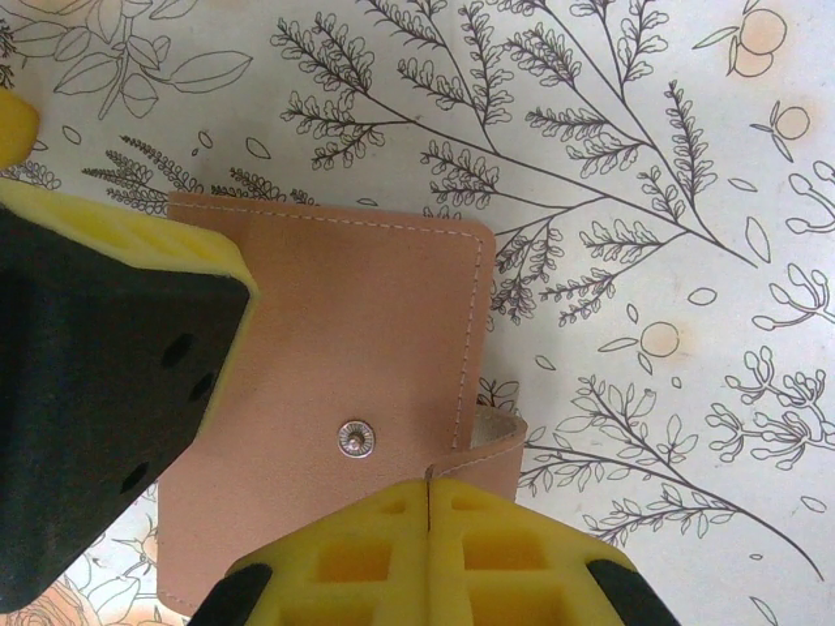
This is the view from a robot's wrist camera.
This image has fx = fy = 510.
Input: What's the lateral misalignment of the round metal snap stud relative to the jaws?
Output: Left by 0.016 metres
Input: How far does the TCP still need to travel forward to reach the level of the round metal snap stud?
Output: 0.027 metres
